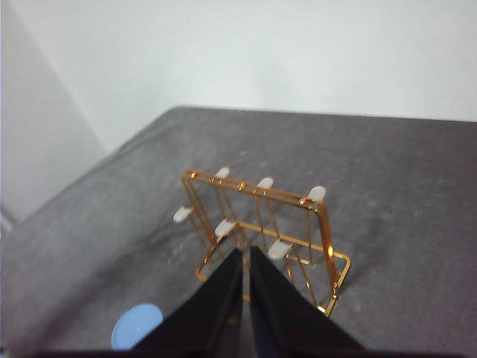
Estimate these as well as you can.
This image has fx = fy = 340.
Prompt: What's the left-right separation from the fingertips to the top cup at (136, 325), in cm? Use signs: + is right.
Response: -11

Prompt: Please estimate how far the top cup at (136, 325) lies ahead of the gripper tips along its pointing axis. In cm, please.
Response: 16

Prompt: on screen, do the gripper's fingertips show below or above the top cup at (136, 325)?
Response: above

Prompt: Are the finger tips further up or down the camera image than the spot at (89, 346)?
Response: up

